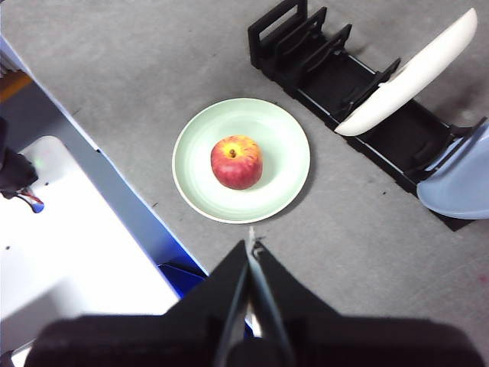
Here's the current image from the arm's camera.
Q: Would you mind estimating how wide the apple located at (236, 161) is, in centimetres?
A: 6.9 centimetres.
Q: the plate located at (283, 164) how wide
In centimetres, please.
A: 20.0 centimetres.
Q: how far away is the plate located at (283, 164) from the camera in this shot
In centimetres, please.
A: 50.9 centimetres.
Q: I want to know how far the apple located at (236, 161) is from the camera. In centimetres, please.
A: 44.8 centimetres.
